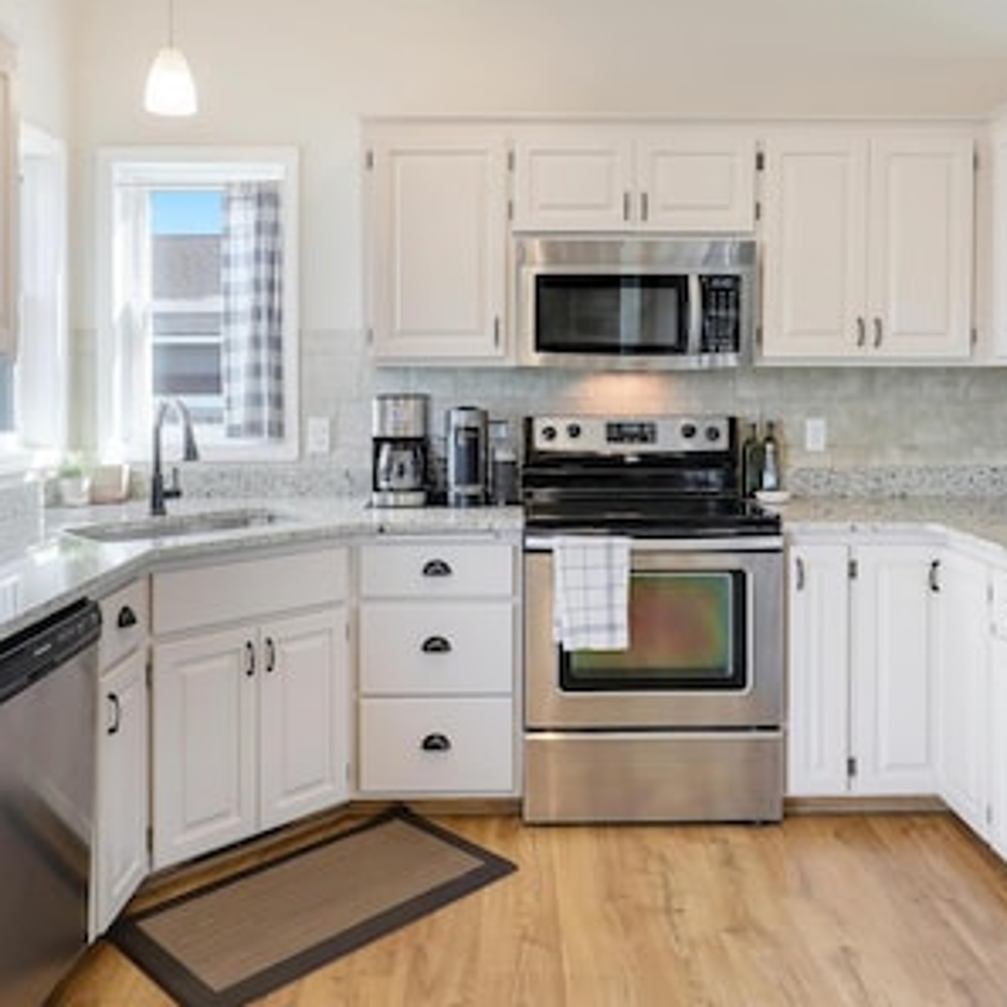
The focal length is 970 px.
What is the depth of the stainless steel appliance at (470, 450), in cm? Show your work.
Endpoints: (467, 405), (467, 507)
True span ≈ 34.3 cm
Apparent span = 507 − 405 = 102 px
Depth = focal length × true span ÷ apparent span = 970 × 34.3 ÷ 102 = 326.2 cm
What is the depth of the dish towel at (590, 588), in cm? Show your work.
Endpoints: (590, 537), (590, 653)
True span ≈ 34.1 cm
Apparent span = 653 − 537 = 116 px
Depth = focal length × true span ÷ apparent span = 970 × 34.1 ÷ 116 = 285.1 cm
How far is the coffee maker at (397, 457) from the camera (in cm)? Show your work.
Endpoints: (401, 392), (400, 506)
True span ≈ 39.4 cm
Apparent span = √((401 − 400)² + (506 − 392)²) = 114 px
Depth = focal length × true span ÷ apparent span = 970 × 39.4 ÷ 114 = 335.2 cm
